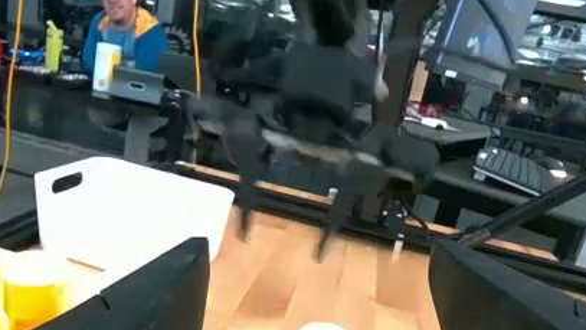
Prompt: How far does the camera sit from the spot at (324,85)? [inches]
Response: About 12.9 inches.

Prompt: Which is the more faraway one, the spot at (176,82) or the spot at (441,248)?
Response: The farther one is the spot at (176,82).

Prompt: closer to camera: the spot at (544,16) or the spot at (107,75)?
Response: The spot at (107,75) is nearer the lens.

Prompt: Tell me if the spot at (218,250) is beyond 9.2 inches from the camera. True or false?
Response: True.

